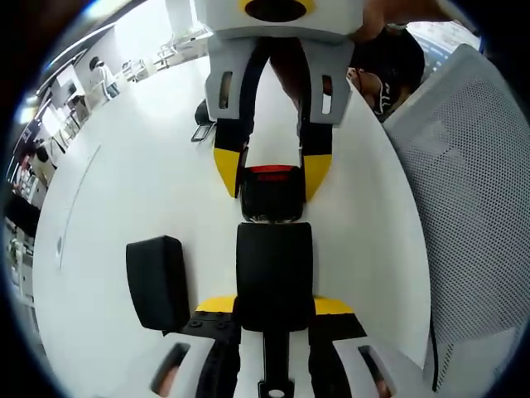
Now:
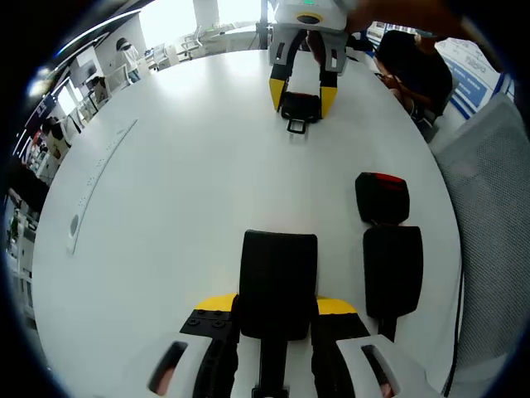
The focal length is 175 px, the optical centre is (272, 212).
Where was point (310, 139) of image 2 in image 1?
hidden
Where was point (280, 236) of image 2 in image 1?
[159, 239]
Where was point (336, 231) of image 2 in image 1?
[225, 231]
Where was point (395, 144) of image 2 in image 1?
hidden
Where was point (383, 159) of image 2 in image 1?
hidden
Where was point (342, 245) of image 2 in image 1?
[230, 245]
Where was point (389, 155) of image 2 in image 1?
hidden
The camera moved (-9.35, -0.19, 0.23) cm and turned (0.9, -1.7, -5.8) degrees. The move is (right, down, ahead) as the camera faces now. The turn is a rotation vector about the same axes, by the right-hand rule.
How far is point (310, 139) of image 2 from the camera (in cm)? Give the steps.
Match in image 1: hidden, so can't triangulate
Depth ≈ 19.2 cm
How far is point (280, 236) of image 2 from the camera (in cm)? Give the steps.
Match in image 1: (159, 239)
Lens distortion: too large to triangulate
Depth ≈ 11.8 cm
